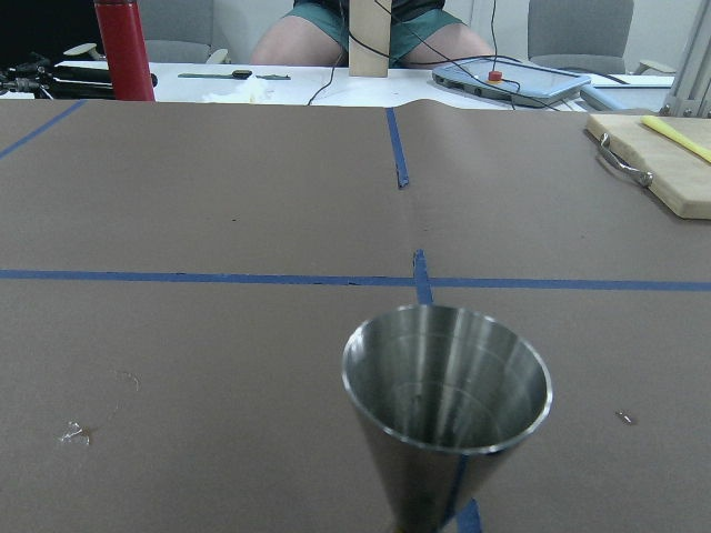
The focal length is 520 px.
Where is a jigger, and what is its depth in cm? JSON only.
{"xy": [448, 389], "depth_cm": 14.5}
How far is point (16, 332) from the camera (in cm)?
30.4
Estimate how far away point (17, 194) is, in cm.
45.2
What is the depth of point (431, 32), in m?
1.441
